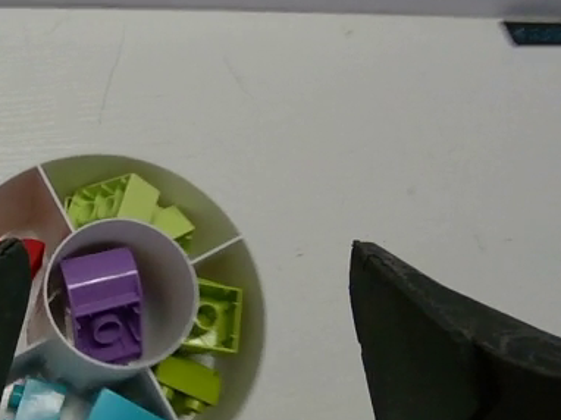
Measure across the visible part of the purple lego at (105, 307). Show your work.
True size ≈ 3.1 cm
Edge pixels: (70, 314), (140, 302)
Size in the image = √((140 − 70)² + (314 − 302)²) = 71 px
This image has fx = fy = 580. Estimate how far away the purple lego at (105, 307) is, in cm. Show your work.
Depth = focal length × true size / size in the image = 580 × 3.1 / 71 = 25.3 cm
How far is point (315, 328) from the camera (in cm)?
38.4
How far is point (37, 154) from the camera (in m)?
0.369
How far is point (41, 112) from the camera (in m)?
0.383
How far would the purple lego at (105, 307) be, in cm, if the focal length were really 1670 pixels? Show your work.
Depth = focal length × true size / size in the image = 1670 × 3.1 / 71 = 72.9 cm
